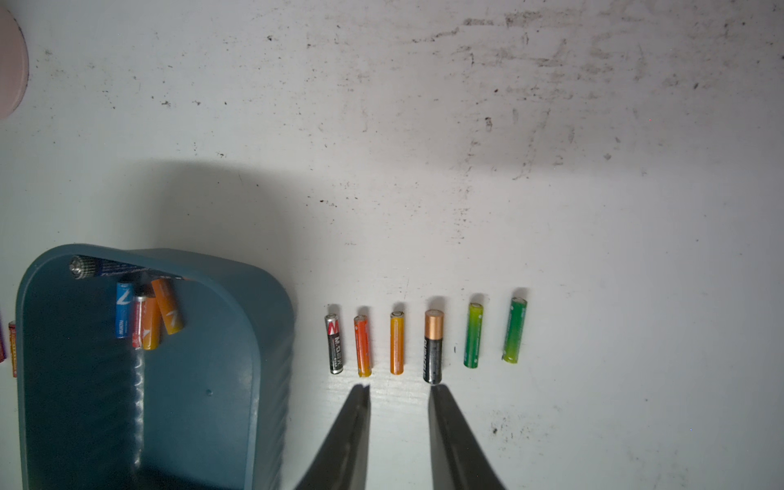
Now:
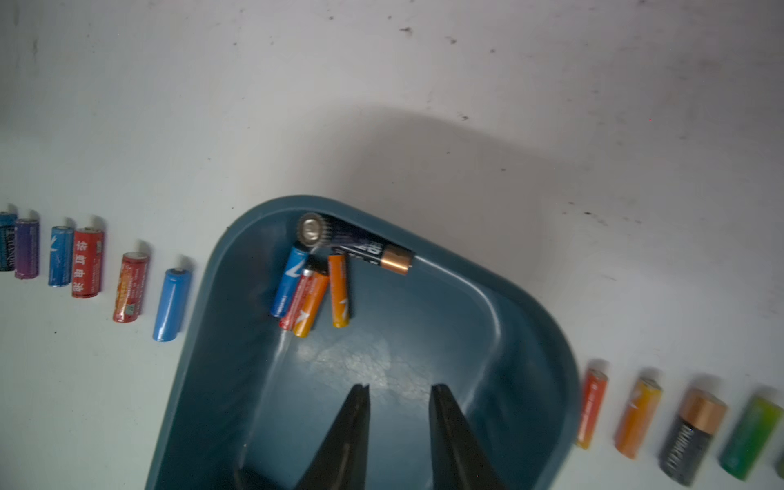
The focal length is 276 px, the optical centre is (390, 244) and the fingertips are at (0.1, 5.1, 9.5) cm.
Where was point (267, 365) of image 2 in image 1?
[135, 379]
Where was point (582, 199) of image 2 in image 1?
[315, 192]
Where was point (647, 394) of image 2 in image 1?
[392, 322]
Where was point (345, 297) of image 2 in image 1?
[172, 309]
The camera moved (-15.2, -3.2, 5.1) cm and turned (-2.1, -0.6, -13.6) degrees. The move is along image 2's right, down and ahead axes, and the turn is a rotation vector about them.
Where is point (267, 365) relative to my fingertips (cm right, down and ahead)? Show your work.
Match in image 1: (135, 379)
Lens distortion: small
Corrected for the turn = (135, 379) rotated by (2.1, 0.6, 13.6) degrees = (121, 304)
Parallax in x = 121 - 267 = -146 px
Pixels from centre = 121 - 390 = -269 px
Depth = (focal length · move right - pixels from centre · move ahead) / parallax = (276 · (-15.2) - (-269) · 5.1) / (-146) = (-4195.2 - (-1371.9)) / (-146) = -2823.3 / (-146) = 19.3 cm
Right of the camera ≈ -8.7 cm
Down from the camera ≈ 8.0 cm
Offset = (right, down, depth) - fingertips = (-8.7, 8.0, 19.3) - (0.1, 5.1, 9.5) = (-8.8, 2.9, 9.8) cm
Between the fingers? no
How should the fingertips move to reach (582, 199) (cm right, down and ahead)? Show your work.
Match in image 1: (315, 192)
Lens distortion: small
Corrected for the turn = (315, 192) rotated by (2.1, 0.6, 13.6) degrees = (333, 166)
Parallax in x = 333 - 582 = -249 px
Pixels from centre = 333 - 390 = -57 px
Depth = (focal length · move right - pixels from centre · move ahead) / parallax = (276 · (-15.2) - (-57) · 5.1) / (-249) = (-4195.2 - (-290.7)) / (-249) = -3904.5 / (-249) = 15.7 cm
Right of the camera ≈ 10.9 cm
Down from the camera ≈ -2.4 cm
Offset = (right, down, depth) - fingertips = (10.9, -2.4, 15.7) - (0.1, 5.1, 9.5) = (10.8, -7.5, 6.2) cm
Between the fingers? no
